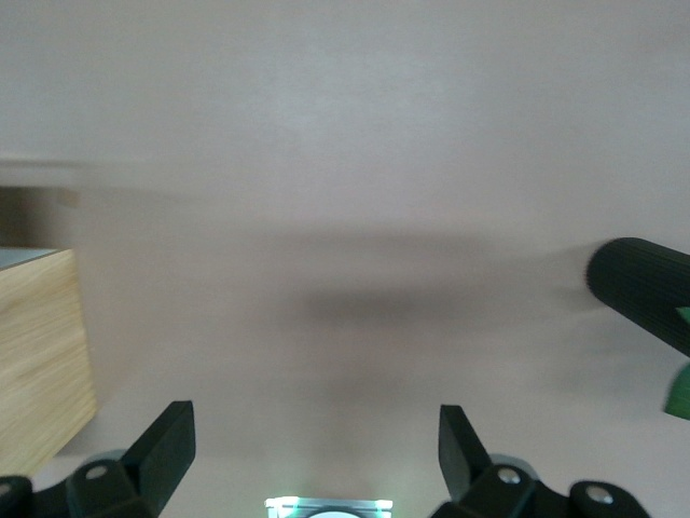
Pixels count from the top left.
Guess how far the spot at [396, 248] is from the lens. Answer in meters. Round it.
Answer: approximately 0.55 meters
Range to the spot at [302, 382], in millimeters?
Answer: approximately 600 millimeters
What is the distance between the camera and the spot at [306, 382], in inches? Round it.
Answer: approximately 24 inches
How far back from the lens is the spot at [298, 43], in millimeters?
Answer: approximately 489 millimeters
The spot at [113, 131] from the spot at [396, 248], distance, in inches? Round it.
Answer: approximately 15 inches
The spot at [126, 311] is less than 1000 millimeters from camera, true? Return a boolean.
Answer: true
